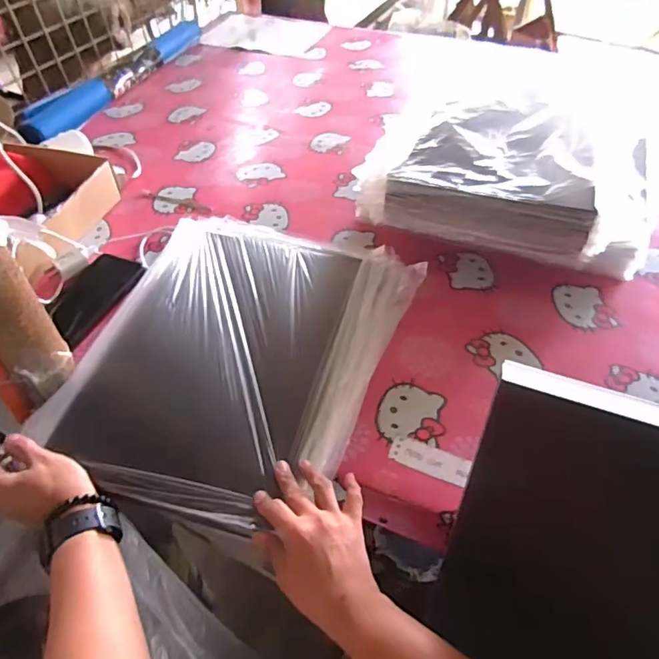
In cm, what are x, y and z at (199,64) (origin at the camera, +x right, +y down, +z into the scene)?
(-31.0, -63.3, 120.9)

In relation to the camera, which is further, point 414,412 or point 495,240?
point 495,240

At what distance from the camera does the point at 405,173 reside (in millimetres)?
644

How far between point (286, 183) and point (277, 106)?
29.2 cm

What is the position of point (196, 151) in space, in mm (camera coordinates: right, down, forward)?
(-245, -327, 933)

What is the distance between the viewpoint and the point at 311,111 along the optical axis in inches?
41.31

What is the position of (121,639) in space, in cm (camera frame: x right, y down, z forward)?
(-15.8, 23.5, 38.4)

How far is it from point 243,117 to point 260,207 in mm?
324

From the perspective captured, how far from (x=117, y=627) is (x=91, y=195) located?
607 millimetres

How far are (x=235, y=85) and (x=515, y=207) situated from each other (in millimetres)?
786

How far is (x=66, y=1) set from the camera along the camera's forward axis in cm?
105.3

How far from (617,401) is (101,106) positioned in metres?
1.09

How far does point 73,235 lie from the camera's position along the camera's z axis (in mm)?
745

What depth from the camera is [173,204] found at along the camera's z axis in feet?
2.72

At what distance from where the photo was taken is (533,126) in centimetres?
67.0

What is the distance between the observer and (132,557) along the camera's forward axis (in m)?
0.53

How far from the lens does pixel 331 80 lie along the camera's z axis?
1.14 metres

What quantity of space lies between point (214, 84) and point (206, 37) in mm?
282

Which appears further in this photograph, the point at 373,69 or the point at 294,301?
the point at 373,69

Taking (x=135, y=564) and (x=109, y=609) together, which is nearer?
(x=109, y=609)

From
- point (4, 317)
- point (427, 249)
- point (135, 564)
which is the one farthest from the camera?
point (427, 249)

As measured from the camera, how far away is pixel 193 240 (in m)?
0.69

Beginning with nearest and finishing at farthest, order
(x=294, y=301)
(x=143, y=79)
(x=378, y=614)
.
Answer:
(x=378, y=614) < (x=294, y=301) < (x=143, y=79)
